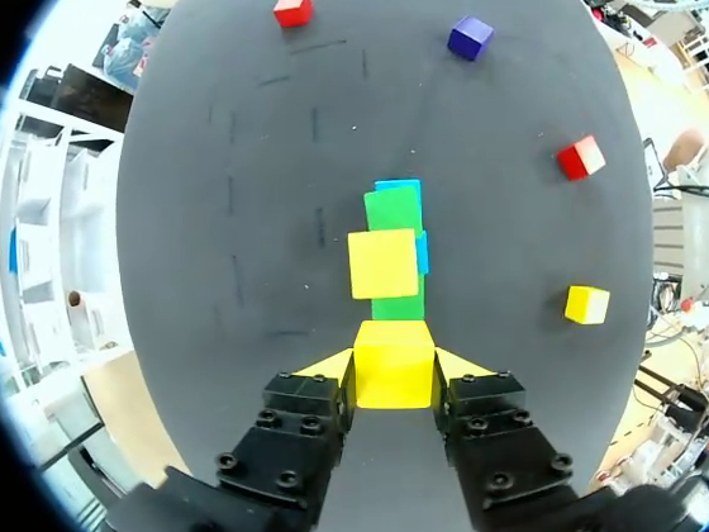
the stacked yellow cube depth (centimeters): 12
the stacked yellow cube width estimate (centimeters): 3
